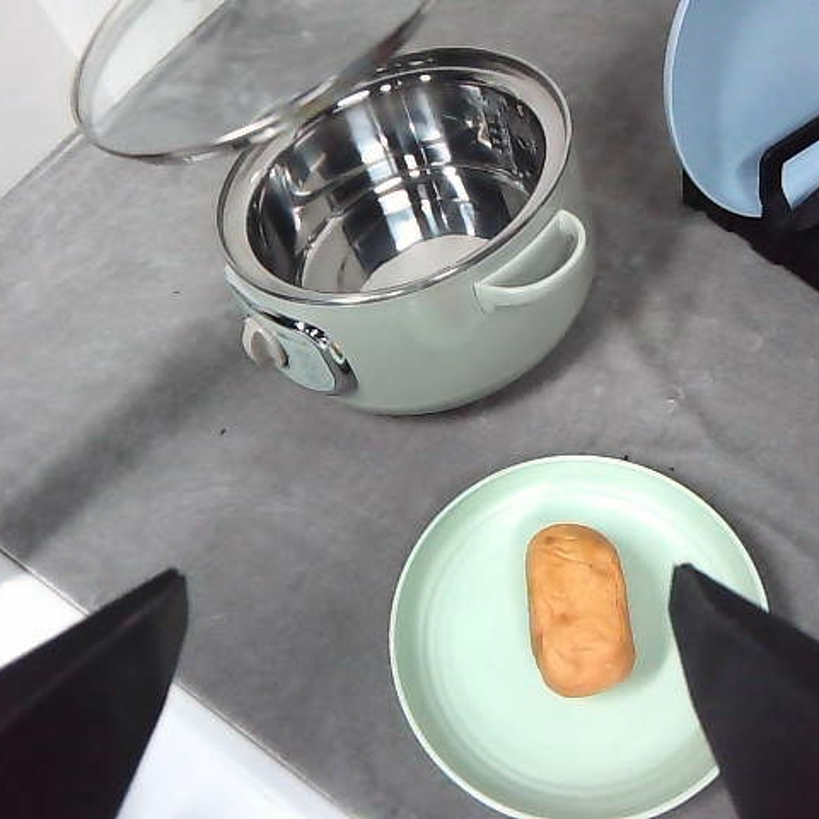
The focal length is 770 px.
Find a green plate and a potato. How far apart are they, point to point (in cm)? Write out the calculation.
Green plate: pixel (621, 751), depth: about 38.8 cm
Potato: pixel (579, 621), depth: about 38.7 cm
Offset in the image plane: about 6.8 cm
Depth offset = 38.8 - 38.7 = 0.1 cm
Distance = sqrt(offset in the image plane^2 + depth offset^2) = sqrt(6.8^2 + 0.1^2) = 6.8 cm
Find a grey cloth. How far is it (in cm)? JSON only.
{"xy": [67, 388], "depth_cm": 65.9}
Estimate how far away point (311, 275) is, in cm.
55.6
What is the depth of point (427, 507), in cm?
50.1
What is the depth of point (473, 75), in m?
0.52
